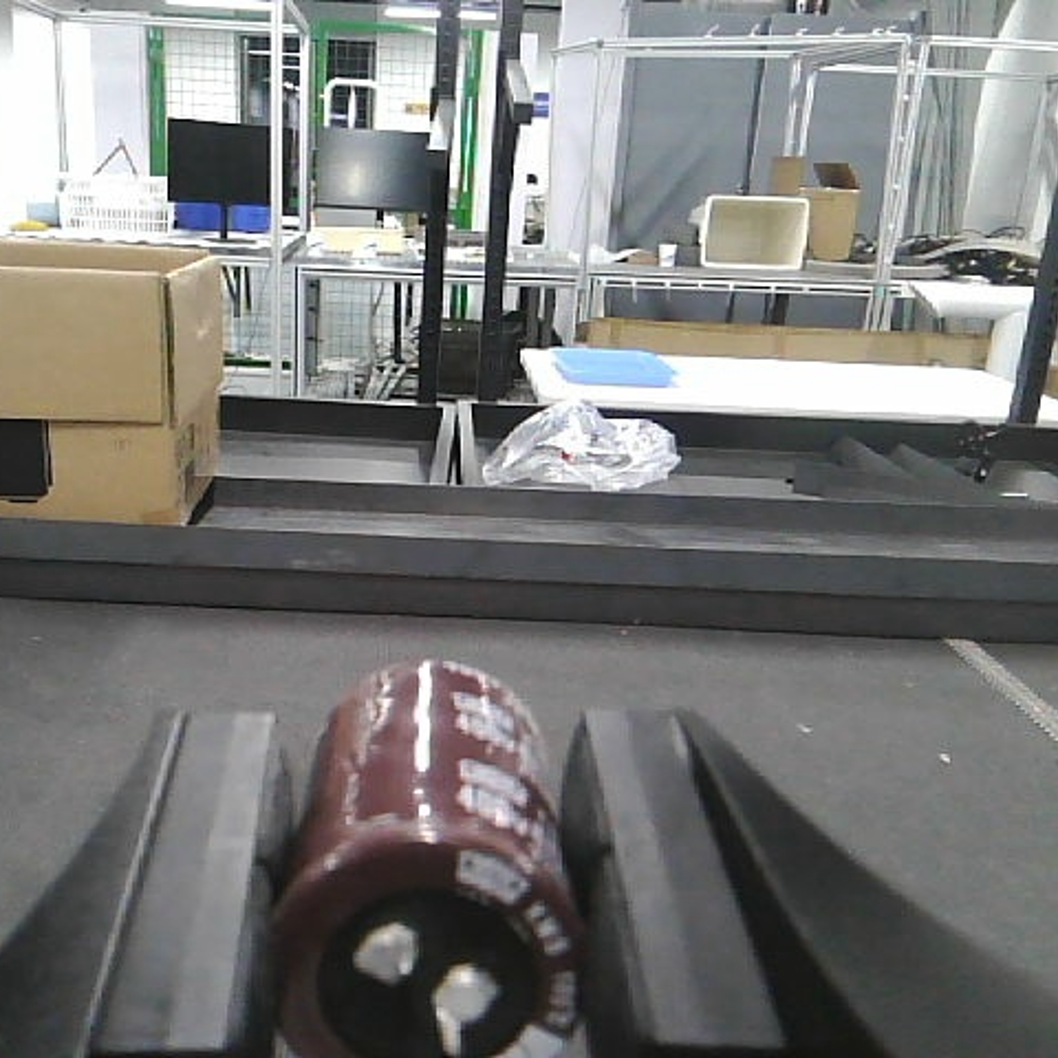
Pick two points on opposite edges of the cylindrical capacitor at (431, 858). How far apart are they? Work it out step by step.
Real size ≈ 2.4 cm
Endpoints: (292, 858), (560, 858)
Size in the image = 560 − 292 = 268 px
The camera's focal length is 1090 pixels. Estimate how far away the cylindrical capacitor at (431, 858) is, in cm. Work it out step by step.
Distance = focal length × real size / size in the image = 1090 × 2.4 / 268 = 9.8 cm
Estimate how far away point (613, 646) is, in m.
0.911
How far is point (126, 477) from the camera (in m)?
0.958
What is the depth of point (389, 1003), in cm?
9.4
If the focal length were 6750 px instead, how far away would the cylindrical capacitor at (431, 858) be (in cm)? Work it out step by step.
Distance = focal length × real size / size in the image = 6750 × 2.4 / 268 = 60.4 cm
